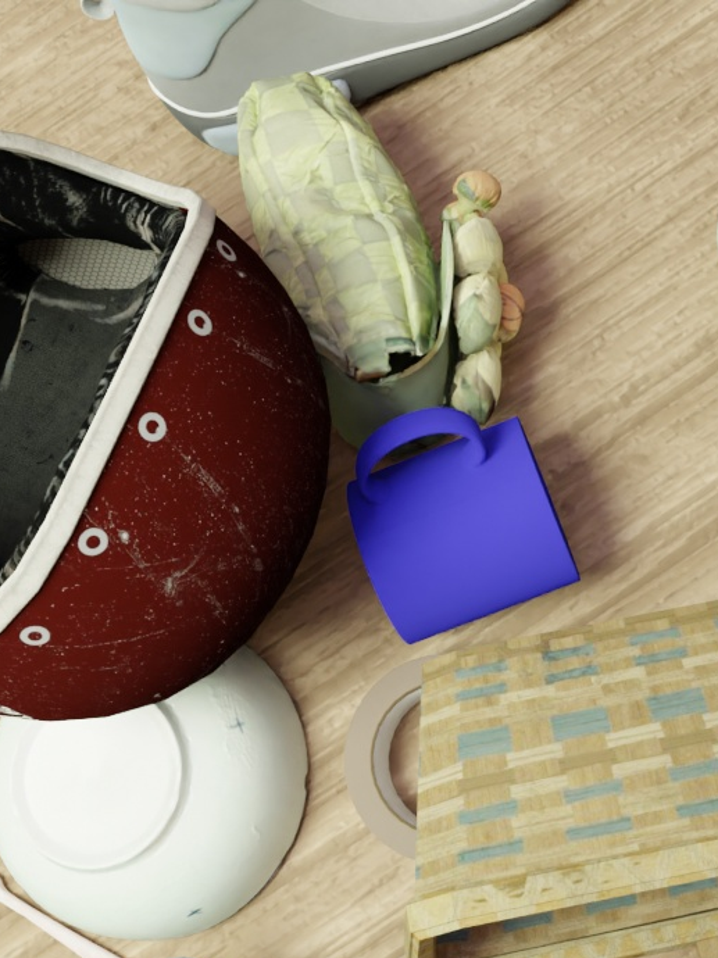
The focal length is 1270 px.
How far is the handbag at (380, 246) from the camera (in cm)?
60.2
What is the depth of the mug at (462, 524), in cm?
57.1
